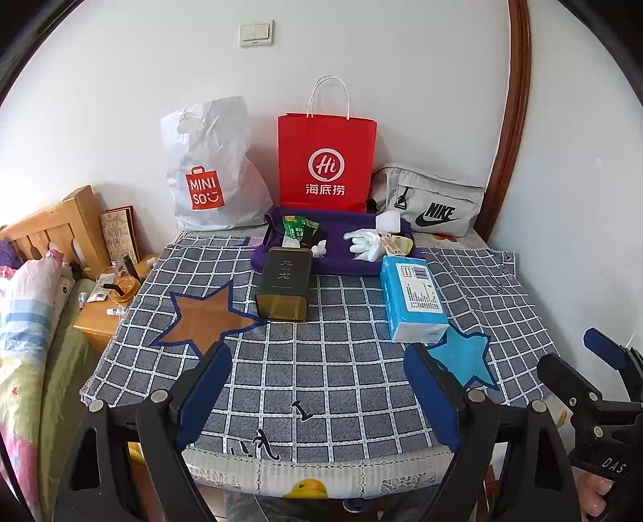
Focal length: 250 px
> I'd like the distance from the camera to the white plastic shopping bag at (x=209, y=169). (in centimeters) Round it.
Roughly 45 centimeters
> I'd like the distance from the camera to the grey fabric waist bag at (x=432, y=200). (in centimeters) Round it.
Roughly 59 centimeters
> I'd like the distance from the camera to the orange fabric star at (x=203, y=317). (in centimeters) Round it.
Roughly 38 centimeters
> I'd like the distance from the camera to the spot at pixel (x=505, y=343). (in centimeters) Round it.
Roughly 37 centimeters
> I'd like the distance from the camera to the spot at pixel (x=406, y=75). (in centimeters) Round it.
Roughly 47 centimeters
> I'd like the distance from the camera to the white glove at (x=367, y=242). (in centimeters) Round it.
Roughly 50 centimeters
